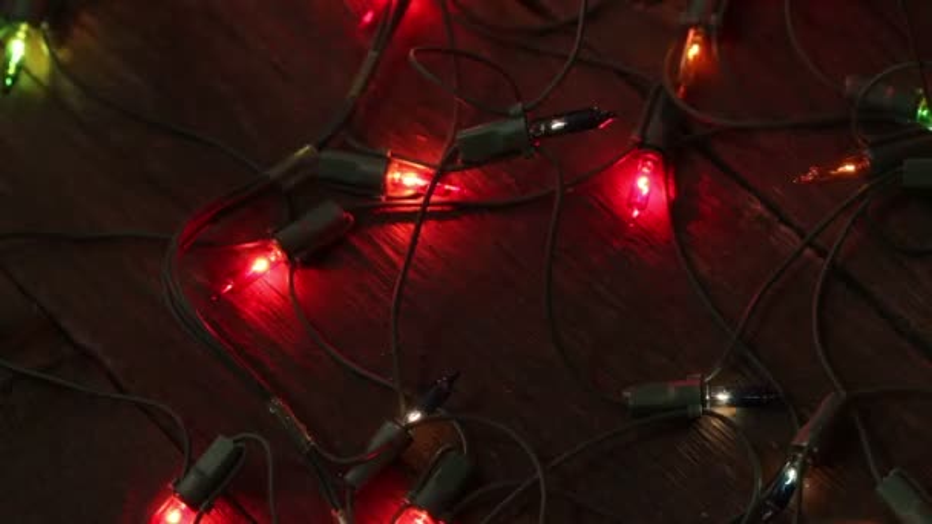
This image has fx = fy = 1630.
how far the point at column 34, row 173 from the red light bulb seen at column 250, row 265
6.2 centimeters

Could you tell me how far apart the glowing bulb seen at column 836, row 170 and the point at column 357, row 85 really are?
12.2 centimeters

How long would a straight line from the point at column 892, row 350 to the point at column 639, row 215 be?
6.9 centimeters

how far away is the glowing bulb seen at column 836, row 170 from the camera in this shot
40.2 centimeters

Estimate how far from the lens the red light bulb seen at column 250, row 265 is.
41.2 centimeters

Can you tell how far the point at column 639, row 215 is from the camera?
40.6 centimeters

